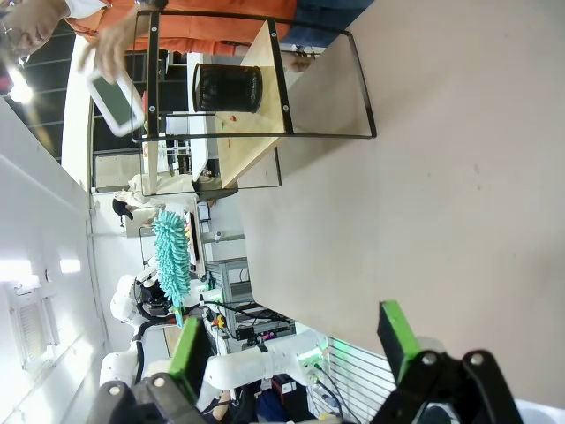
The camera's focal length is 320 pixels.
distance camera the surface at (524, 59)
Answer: It's 23 centimeters away.
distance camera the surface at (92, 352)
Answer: It's 422 centimeters away.
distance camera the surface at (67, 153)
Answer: It's 460 centimeters away.
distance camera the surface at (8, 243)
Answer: It's 205 centimeters away.
